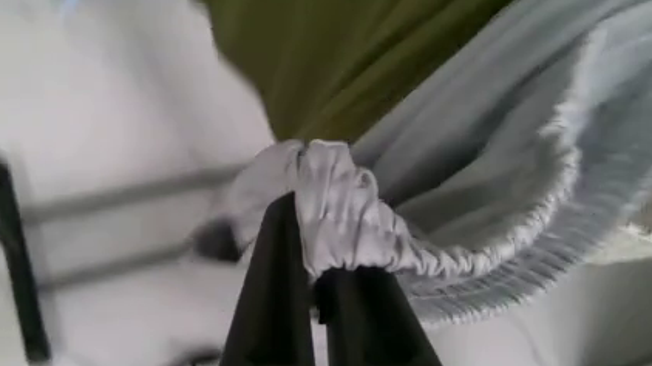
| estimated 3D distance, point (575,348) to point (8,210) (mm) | 1281 |
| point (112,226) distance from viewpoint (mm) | 938 |
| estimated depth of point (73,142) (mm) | 982 |
